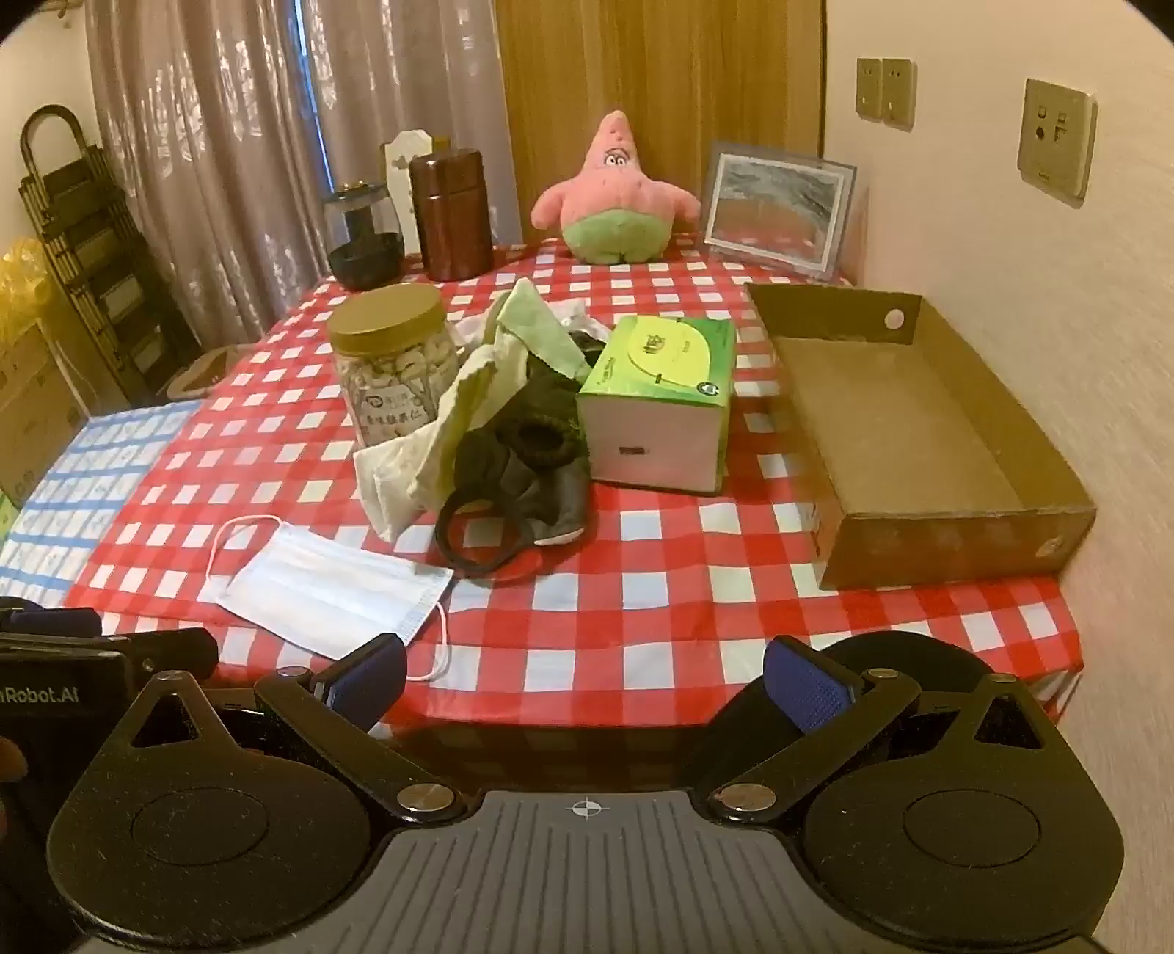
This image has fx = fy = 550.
Pushing the face mask at 328,597 from its right side in the image, would it travel toward the middle or the edge of the photo?

the edge

Of the two sideways gaps around the face mask at 328,597, is the gap to the left border the larger one?

no

To tow the bare cardboard box at 931,478 toward the nearer side edge of the picture, do you pull it left?

no

